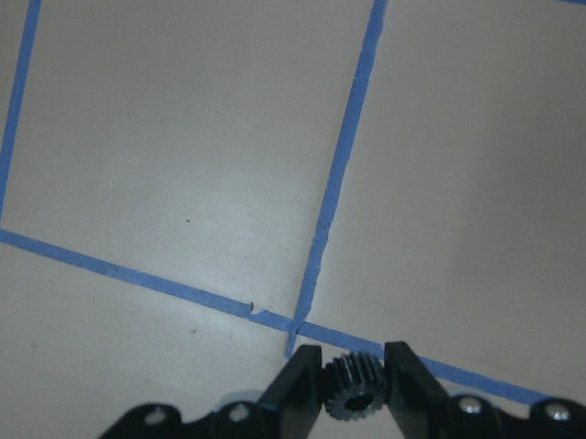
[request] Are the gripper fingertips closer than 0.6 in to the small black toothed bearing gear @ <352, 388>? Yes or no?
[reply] no
